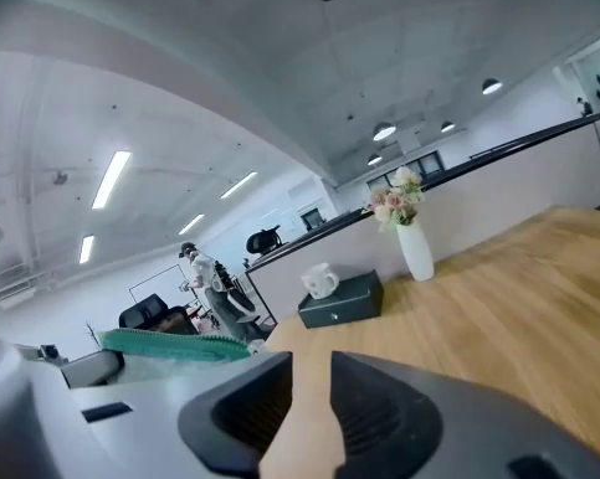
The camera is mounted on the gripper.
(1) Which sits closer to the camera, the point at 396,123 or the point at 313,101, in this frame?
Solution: the point at 313,101
